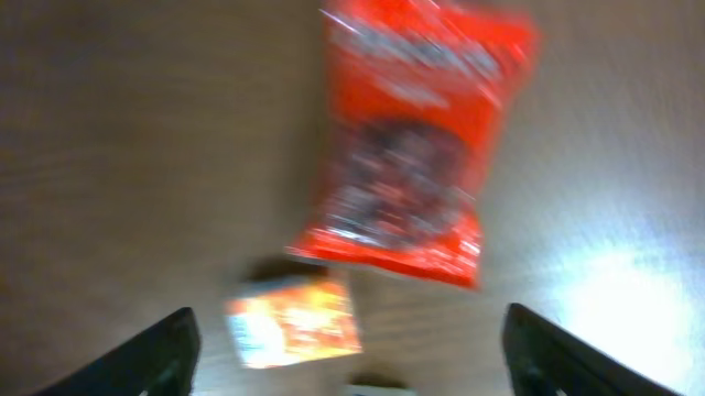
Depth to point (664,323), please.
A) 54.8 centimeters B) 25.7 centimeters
B
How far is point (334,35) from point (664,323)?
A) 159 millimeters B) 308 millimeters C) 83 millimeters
B
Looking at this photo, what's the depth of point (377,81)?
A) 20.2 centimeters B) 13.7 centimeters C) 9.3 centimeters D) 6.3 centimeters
A
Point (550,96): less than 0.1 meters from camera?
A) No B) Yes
A
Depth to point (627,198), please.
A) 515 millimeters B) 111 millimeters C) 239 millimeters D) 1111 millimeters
C
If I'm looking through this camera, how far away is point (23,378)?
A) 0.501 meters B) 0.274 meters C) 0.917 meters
B
